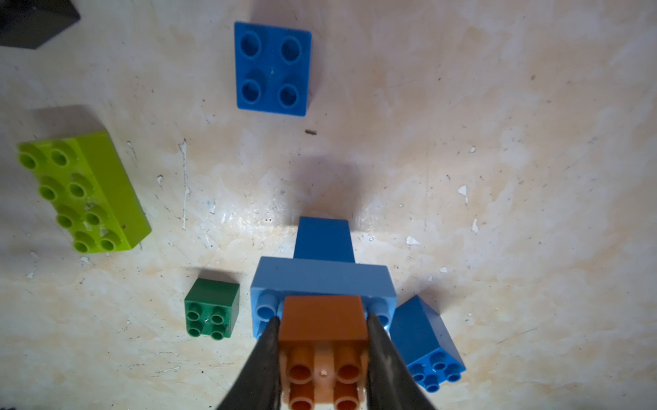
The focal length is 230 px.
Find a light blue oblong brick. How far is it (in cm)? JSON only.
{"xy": [321, 275], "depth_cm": 10.6}
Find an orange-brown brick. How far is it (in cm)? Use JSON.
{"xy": [321, 373], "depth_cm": 7.9}
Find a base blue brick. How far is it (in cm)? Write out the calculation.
Position in the image: (323, 238)
Edges: (296, 237), (351, 241)
Span in the image = sqrt((351 - 296)**2 + (241 - 237)**2) = 55 px
Actual span ~ 3.2 cm
Distance from the camera = focal length * actual span / span in the image = 230 * 3.2 / 55 = 13.4 cm
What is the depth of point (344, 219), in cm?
15.0
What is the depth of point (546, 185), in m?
0.140
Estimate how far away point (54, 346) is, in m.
0.207
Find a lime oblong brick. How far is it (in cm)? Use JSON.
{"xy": [85, 191], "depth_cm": 11.8}
